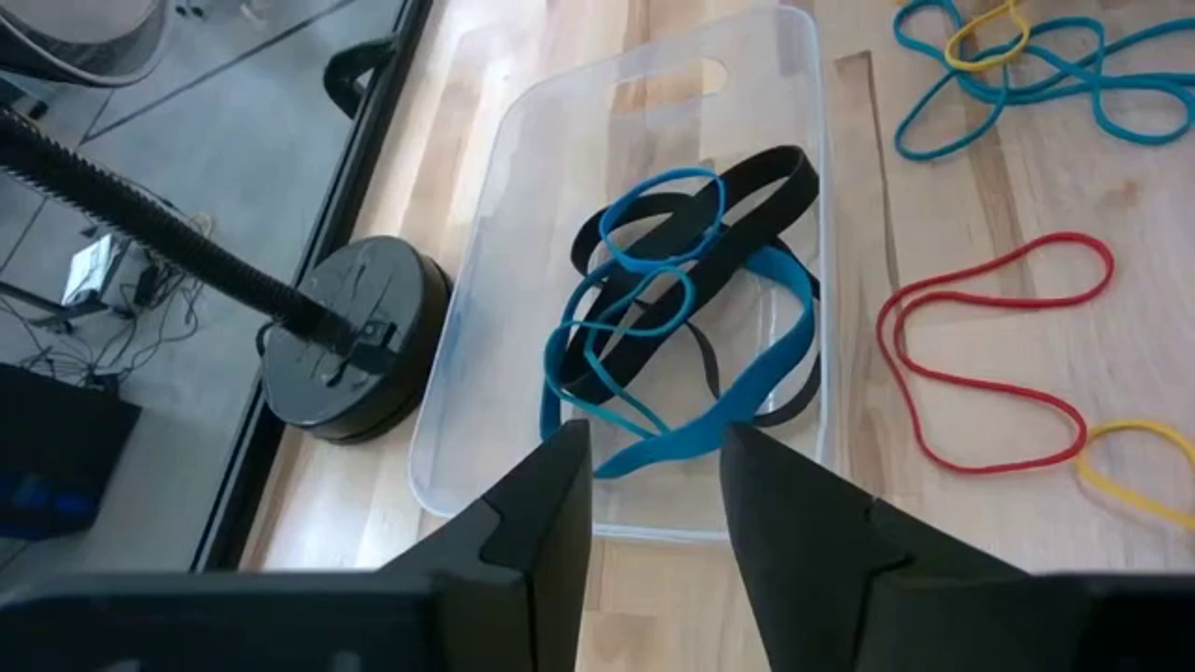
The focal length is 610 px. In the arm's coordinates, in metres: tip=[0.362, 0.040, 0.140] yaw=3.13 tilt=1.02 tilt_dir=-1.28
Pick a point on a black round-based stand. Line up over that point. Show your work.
Black round-based stand: pixel (342, 394)
Where the gripper would land: (802, 593)
Gap right in the image ≈ -0.215 m
Gap up in the image ≈ 0.114 m
Image right, in the arm's axes = (cos(yaw), sin(yaw)) = (cos(3.13), sin(3.13)) = (-1.000, 0.012)
Image up, in the arm's axes = (-sin(yaw), cos(yaw)) = (-0.012, -1.000)
Move = gap right * image right + gap up * image up = -0.215 * (-1.000, 0.012) + 0.114 * (-0.012, -1.000) = (0.214, -0.117) m
Goal = tip + move = (0.362, 0.040) + (0.214, -0.117) = (0.576, -0.077) m
Length of the move = sqrt(0.214^2 + (-0.117)^2) = 0.244 m
Lined up before the move (within 0.02 m)? 0.244 >= 0.02, so no
